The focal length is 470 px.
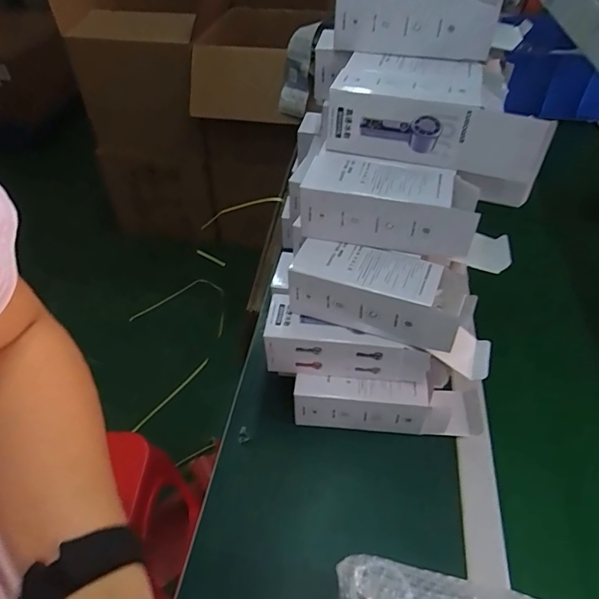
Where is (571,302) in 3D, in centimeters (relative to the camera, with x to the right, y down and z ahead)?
(60.0, 0.6, 104.7)

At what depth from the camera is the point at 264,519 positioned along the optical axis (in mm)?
577

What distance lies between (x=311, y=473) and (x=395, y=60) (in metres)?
0.536

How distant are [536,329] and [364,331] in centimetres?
75.1

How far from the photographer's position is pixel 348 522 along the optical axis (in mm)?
573

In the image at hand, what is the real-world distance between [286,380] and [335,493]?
172 millimetres

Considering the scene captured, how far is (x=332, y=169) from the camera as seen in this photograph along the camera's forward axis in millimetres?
543

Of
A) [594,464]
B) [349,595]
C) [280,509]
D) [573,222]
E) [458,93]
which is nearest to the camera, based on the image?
[349,595]

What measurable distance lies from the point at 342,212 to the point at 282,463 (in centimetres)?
32.7

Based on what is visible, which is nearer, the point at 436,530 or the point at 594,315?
the point at 436,530

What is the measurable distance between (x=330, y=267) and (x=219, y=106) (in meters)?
1.213

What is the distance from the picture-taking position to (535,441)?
1177mm

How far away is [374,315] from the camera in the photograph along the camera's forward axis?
0.524m

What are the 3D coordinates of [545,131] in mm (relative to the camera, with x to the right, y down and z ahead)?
(248, -170, 478)

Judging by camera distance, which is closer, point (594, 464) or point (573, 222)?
point (573, 222)

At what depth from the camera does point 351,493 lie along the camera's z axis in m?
0.588

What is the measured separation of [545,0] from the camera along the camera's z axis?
1.907 ft

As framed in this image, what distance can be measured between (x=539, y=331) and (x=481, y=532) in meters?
0.708

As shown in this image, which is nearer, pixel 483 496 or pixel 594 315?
pixel 483 496

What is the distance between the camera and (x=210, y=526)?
571 millimetres

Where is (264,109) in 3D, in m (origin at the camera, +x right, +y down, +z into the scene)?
(-0.114, -0.620, 1.547)

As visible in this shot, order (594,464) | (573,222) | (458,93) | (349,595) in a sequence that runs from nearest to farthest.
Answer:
(349,595), (458,93), (573,222), (594,464)

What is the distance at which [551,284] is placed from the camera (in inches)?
41.35
